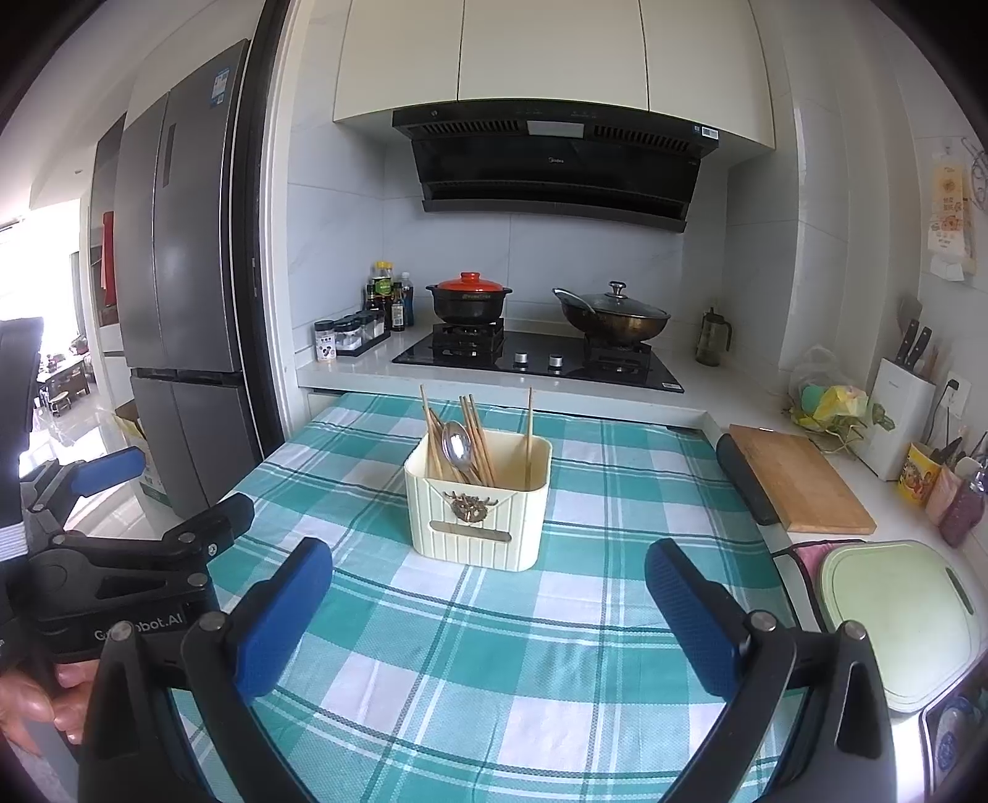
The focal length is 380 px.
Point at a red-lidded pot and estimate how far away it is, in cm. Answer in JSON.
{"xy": [469, 301], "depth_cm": 101.1}
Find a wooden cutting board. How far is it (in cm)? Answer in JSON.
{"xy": [798, 479], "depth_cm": 47.9}
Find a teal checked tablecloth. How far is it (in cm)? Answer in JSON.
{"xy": [494, 667], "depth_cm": 32.7}
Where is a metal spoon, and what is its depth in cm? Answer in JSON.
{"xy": [456, 446], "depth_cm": 48.1}
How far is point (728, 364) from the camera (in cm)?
105.9
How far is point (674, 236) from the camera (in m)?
1.097
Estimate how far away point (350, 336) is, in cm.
101.1
